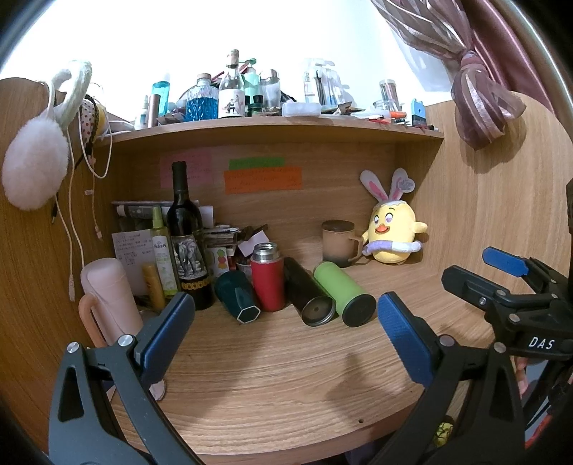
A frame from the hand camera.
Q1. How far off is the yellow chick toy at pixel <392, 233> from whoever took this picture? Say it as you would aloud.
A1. twenty-one inches

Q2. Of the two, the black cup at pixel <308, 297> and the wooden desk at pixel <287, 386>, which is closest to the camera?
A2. the wooden desk

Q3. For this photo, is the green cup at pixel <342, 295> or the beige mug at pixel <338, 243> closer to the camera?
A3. the green cup

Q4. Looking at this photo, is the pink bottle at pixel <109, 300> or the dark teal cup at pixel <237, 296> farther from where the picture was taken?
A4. the dark teal cup

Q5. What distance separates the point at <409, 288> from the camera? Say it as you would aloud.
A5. seventeen inches

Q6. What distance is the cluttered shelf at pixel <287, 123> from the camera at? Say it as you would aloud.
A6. thirteen inches

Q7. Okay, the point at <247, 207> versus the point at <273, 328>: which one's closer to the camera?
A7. the point at <273, 328>

